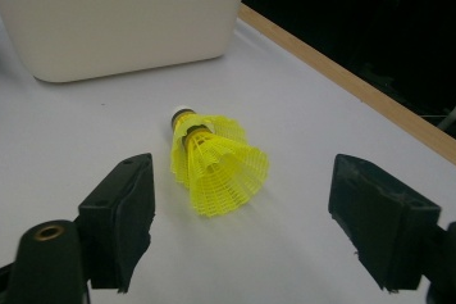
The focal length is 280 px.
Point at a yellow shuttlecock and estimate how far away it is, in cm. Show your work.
Pixel: (226, 185)
Edge pixels: (173, 118), (247, 200)
Size in the image = √((247 - 173)² + (200 - 118)²) = 110 px
Actual size ≈ 9.6 cm
Depth = focal length · actual size / size in the image = 280 · 9.6 / 110 = 24.4 cm
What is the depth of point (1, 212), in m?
0.19
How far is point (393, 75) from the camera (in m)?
1.44
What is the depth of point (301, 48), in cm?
49.6
